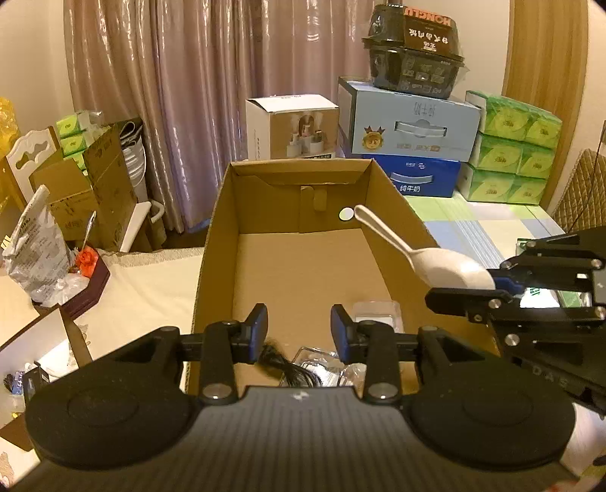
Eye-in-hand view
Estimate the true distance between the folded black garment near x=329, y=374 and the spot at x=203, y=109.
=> I don't see any folded black garment in this image.
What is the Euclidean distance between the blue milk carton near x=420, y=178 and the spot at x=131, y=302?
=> 79.6 cm or so.
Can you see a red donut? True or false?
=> False.
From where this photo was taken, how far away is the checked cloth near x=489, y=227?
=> Close to 49.6 cm.
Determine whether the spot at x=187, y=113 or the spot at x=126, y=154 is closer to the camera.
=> The spot at x=126, y=154 is nearer the lens.
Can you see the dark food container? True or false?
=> True.
